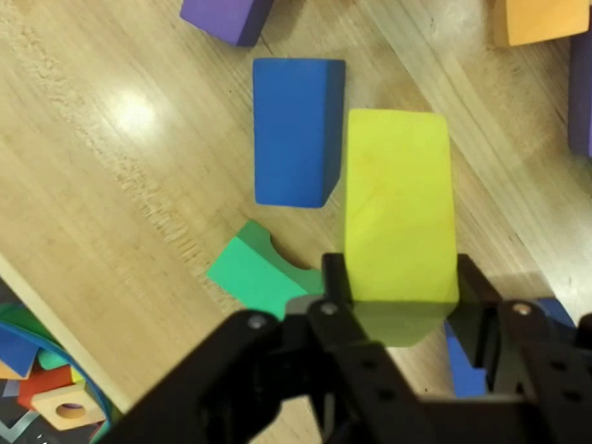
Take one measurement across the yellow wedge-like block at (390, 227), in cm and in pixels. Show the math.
Real size ≈ 3.7 cm
Edge pixels: (344, 230), (454, 224)
Size in the image = sqrt((454 - 344)^2 + (230 - 224)^2) = 110 px
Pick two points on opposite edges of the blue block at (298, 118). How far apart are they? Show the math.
Real size ≈ 7.4 cm
Edge pixels: (297, 207), (299, 58)
Size in the image = sqrt((299 - 297)^2 + (207 - 58)^2) = 149 px
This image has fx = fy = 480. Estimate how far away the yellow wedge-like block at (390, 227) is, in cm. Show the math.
Depth = focal length * real size / size in the image = 480 * 3.7 / 110 = 16.1 cm
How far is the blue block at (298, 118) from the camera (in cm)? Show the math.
Depth = focal length * real size / size in the image = 480 * 7.4 / 149 = 23.8 cm
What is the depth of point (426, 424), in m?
0.077
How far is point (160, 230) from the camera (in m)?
0.362
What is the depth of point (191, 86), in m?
0.321
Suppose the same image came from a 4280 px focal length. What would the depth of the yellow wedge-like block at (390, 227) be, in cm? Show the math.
Depth = focal length * real size / size in the image = 4280 * 3.7 / 110 = 144.0 cm
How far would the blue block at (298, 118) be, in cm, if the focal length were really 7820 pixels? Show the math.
Depth = focal length * real size / size in the image = 7820 * 7.4 / 149 = 388.4 cm
